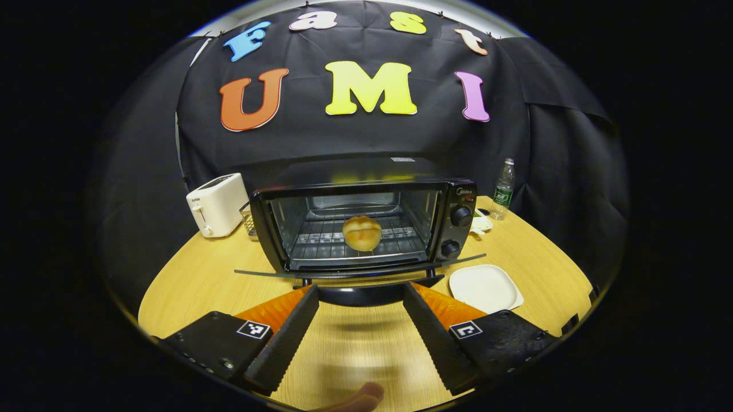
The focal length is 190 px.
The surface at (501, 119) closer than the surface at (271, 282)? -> no
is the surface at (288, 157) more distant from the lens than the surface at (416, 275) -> yes
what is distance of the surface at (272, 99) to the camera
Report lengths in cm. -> That's 47.8 centimeters.
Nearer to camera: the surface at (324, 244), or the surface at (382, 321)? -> Closer: the surface at (382, 321)
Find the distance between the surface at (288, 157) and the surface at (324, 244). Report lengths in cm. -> The distance is about 40.5 centimeters.
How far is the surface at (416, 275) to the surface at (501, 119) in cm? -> About 86.0 centimeters apart.
